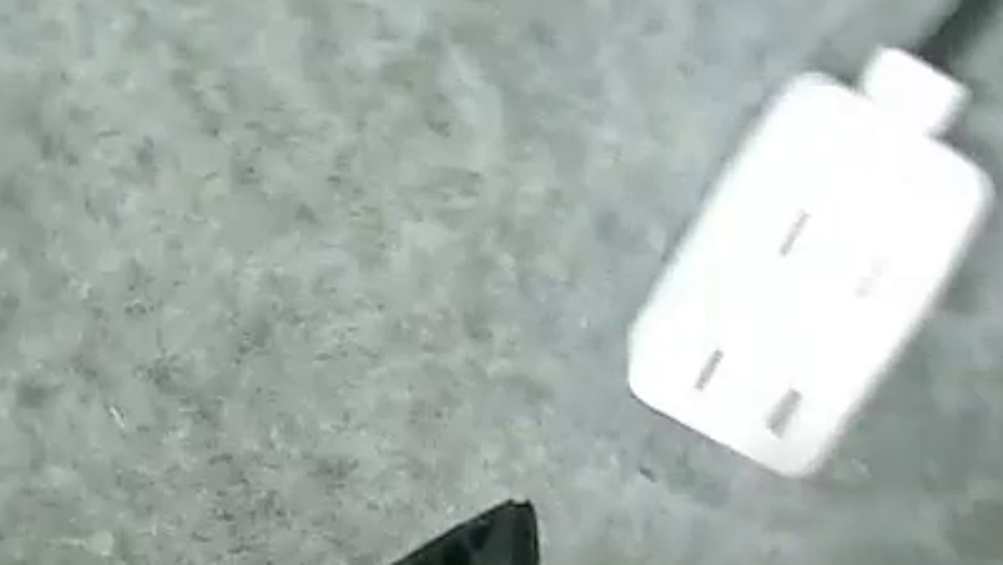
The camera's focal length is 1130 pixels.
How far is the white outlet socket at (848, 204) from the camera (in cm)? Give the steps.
Physical span ≈ 5.8 cm
Endpoints: (705, 435), (933, 70)
Span in the image = √((933 - 705)² + (435 - 70)²) = 430 px
Distance from the camera = focal length · physical span / span in the image = 1130 · 5.8 / 430 = 15.2 cm
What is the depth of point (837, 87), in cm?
14.9
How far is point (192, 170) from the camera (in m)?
0.174
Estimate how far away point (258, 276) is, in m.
0.182
